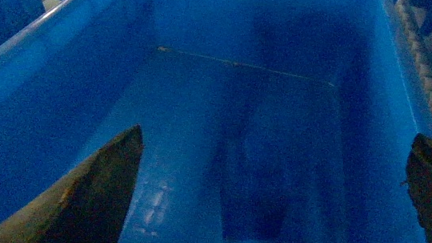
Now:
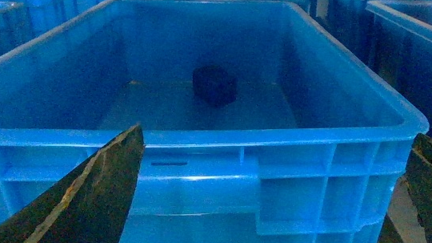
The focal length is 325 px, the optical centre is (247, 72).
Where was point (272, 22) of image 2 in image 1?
[349, 12]
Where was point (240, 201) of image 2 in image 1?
out of view
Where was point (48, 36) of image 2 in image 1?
[12, 48]
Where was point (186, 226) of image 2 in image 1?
out of view
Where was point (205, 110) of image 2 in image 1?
[235, 114]
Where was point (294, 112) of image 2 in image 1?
[344, 150]
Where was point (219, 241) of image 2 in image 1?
out of view
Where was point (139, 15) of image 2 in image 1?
out of view
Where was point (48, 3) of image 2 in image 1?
out of view
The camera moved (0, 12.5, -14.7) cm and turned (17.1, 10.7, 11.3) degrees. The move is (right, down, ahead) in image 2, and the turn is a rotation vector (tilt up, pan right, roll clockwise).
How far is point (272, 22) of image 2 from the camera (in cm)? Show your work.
In image 1: (349, 12)
Lens distortion: small
Without the rotation = (349, 12) rotated by (-17.1, -10.7, -11.3) degrees = (281, 98)
Disparity in y = 98 - 22 = 76 px
Pixels from centre = 98 - 72 = 26 px
Depth = (focal length * move down - pixels from centre * move ahead) / disparity = (325 * 12.5 - 26 * (-14.7)) / 76 = (4062.5 - (-382.2)) / 76 = 4444.7 / 76 = 58.5 cm
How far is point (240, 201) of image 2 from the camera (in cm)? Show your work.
In image 1: out of view, so can't triangulate
Depth ≈ 19.0 cm
